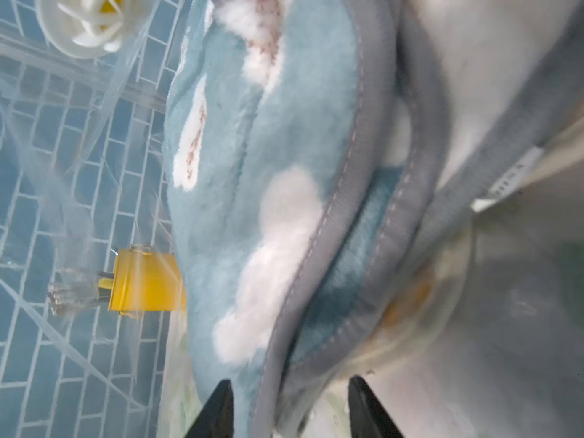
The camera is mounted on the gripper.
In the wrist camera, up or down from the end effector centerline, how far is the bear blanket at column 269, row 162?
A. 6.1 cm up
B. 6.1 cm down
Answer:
A.
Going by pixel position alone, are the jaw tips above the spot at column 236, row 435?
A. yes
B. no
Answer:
A.
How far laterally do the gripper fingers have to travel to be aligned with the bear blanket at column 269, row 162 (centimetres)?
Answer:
0.5 cm left
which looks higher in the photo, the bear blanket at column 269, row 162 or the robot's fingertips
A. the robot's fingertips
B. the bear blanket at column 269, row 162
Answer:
B.
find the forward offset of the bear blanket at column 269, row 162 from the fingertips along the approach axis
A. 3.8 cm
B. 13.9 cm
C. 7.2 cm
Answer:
A.
